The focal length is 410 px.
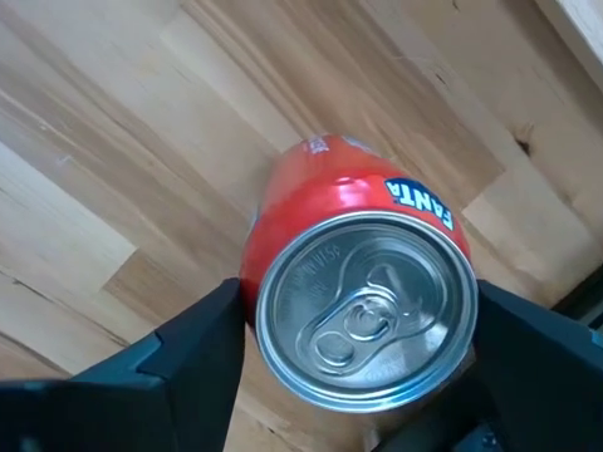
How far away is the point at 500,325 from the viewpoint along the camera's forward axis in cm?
8.4

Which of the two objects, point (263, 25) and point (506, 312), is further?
point (263, 25)

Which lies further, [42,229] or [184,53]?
[42,229]

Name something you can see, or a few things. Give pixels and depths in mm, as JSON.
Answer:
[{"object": "Fanta can", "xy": [351, 301], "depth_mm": 95}]

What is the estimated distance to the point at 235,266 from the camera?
0.745 feet

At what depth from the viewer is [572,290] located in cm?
23.3

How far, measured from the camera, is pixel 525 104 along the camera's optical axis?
0.201 metres

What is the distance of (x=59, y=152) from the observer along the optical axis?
0.682ft

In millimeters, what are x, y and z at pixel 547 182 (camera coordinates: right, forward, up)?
(135, 214, 24)

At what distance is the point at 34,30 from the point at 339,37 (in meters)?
0.139

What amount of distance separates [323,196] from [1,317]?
229mm

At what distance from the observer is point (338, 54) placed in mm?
194

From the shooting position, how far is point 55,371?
0.806 ft

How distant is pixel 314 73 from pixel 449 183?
0.297ft

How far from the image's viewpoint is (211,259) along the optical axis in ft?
0.741

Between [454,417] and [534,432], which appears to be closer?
[534,432]

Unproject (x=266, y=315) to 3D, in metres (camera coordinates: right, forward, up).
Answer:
(-0.008, 0.094, -0.020)

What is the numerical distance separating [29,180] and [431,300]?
0.208 m
